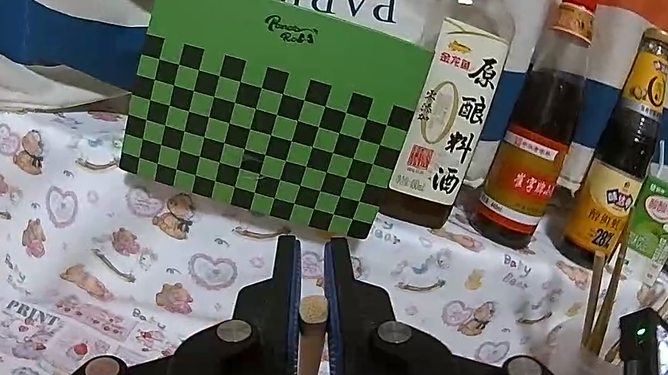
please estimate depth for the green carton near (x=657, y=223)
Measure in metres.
0.330
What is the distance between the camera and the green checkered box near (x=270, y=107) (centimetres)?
25.5
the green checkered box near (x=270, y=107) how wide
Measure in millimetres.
173
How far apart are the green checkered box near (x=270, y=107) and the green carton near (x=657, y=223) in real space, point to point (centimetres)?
41.8
